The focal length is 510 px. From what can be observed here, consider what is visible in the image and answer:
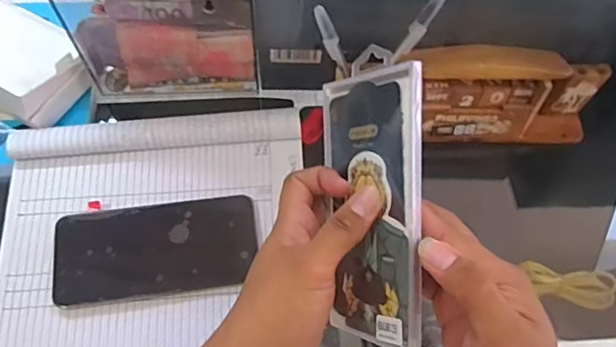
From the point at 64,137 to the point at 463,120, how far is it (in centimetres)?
35.7

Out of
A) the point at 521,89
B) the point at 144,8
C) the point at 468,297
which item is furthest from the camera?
the point at 521,89

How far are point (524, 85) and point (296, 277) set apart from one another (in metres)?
0.282

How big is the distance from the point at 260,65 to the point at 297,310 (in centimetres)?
25.3

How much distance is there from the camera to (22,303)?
0.394 m

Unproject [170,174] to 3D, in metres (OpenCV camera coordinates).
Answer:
(-0.122, 0.001, 0.455)

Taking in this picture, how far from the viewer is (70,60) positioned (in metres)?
0.447

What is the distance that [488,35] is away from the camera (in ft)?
1.422

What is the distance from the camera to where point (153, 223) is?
42.5 centimetres

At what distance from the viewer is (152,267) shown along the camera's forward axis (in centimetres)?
42.1

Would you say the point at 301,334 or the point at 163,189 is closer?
the point at 301,334

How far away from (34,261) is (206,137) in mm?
171

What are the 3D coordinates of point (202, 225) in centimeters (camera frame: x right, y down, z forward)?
(-8.9, 4.4, 43.1)

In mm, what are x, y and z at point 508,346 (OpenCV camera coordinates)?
(101, 87, 259)

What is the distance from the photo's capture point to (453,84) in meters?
0.440

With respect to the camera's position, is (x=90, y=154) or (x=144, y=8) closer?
(x=144, y=8)

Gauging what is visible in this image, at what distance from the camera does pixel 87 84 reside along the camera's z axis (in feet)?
1.546

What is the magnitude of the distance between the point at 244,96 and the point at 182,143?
0.082 metres

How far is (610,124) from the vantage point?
1.619ft

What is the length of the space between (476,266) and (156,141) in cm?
30.3

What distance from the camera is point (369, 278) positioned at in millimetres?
332

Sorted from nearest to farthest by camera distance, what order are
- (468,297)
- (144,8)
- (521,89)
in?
(468,297), (144,8), (521,89)

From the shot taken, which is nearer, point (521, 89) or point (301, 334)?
point (301, 334)
